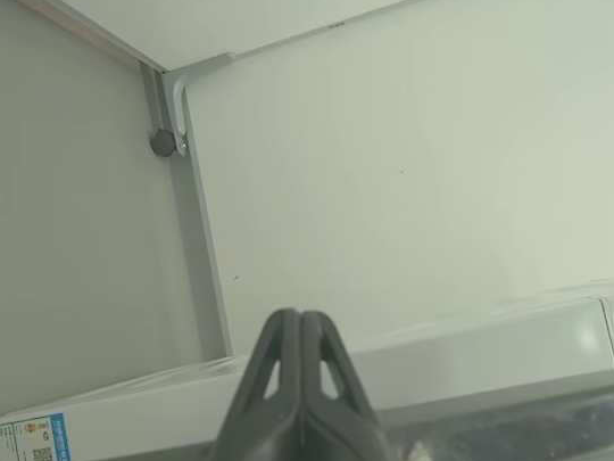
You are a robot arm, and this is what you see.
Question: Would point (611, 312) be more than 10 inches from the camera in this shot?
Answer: Yes.

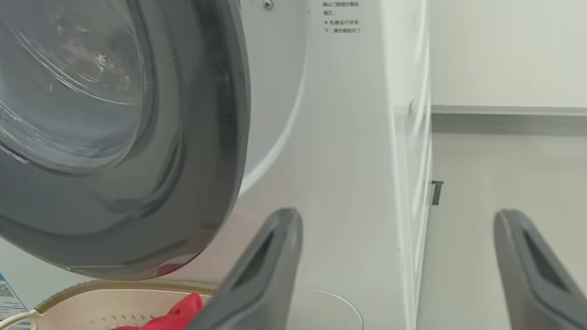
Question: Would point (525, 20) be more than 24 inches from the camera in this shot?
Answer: Yes.

